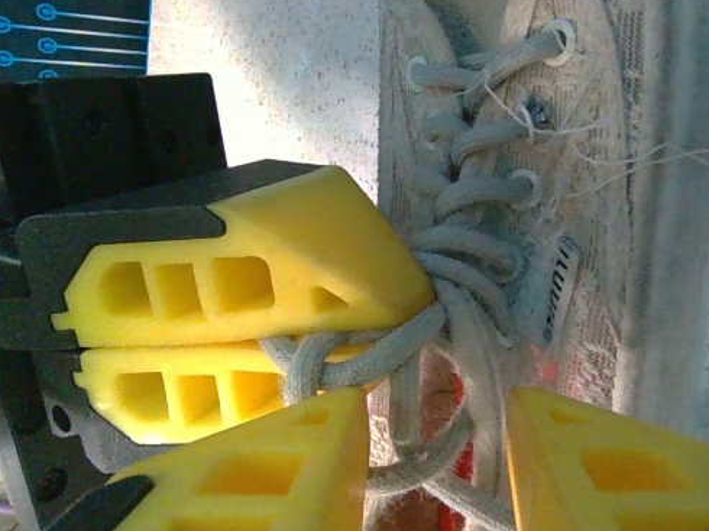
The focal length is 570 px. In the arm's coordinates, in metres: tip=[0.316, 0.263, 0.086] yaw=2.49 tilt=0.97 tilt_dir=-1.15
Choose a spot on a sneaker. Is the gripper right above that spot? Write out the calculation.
Sneaker: at (595, 19)
Spot straight below the gripper: (549, 377)
Gap right in the picture ≈ 0.008 m
Gap up in the picture ≈ 0.067 m
Picture right, in the arm's axes = (cos(yaw), sin(yaw)) = (cos(2.49), sin(2.49)) = (-0.795, 0.606)
Picture up, in the arm's axes = (-sin(yaw), cos(yaw)) = (-0.606, -0.795)
Move = gap right · picture right + gap up · picture up = 0.008 · (-0.795, 0.606) + 0.067 · (-0.606, -0.795) = (-0.047, -0.048) m
Target = tip + move = (0.316, 0.263) + (-0.047, -0.048) = (0.269, 0.215) m
Length of the move = √((-0.047)² + (-0.048)²) = 0.067 m
Lined up (within 0.02 m)? 0.067 ≥ 0.02, so no
